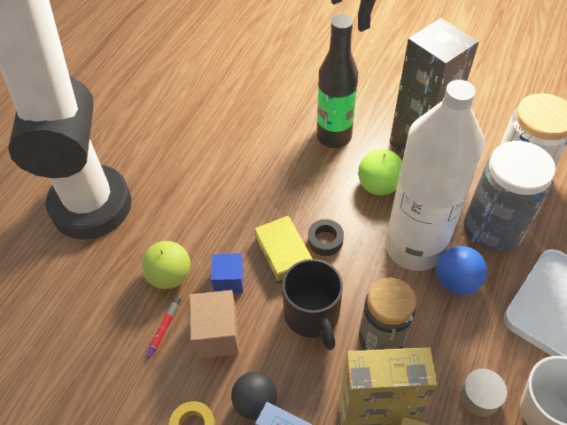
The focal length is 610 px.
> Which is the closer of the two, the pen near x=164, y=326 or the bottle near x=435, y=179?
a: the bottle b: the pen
a
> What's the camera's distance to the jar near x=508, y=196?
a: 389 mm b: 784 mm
b
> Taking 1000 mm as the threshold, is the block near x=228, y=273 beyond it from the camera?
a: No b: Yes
a
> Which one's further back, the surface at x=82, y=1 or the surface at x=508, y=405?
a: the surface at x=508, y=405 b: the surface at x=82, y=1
b
